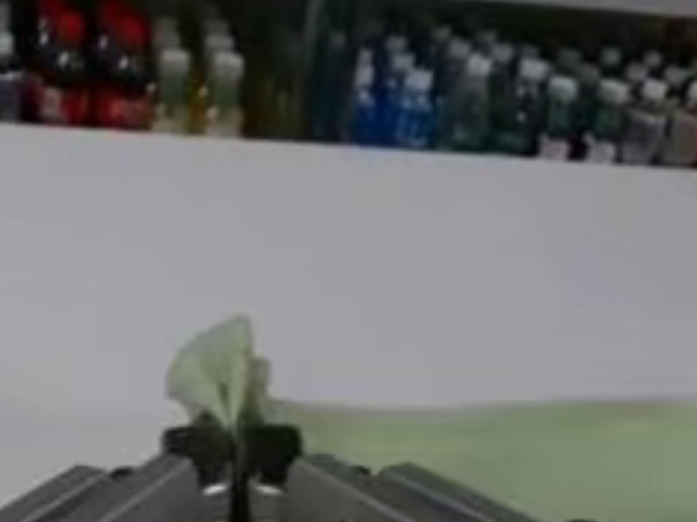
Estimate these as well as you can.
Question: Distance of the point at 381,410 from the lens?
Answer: around 0.351 m

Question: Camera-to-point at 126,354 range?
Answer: around 0.346 m

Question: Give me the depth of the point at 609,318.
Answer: around 0.449 m

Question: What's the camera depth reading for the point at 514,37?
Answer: around 1.559 m

